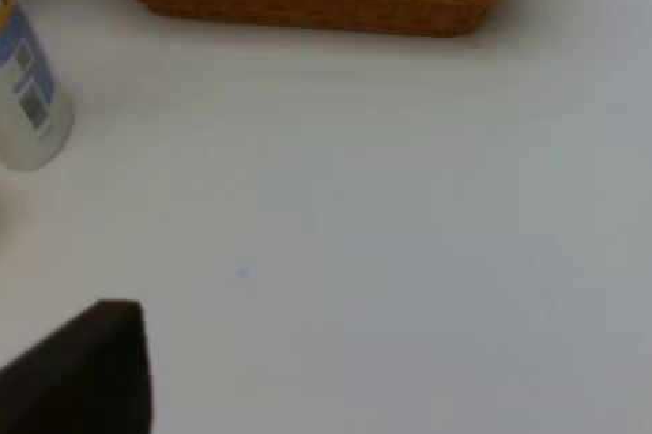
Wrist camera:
(1) Please estimate the fingertips' distance from the white bottle at pixel (33,108).
Solution: 41.1 cm
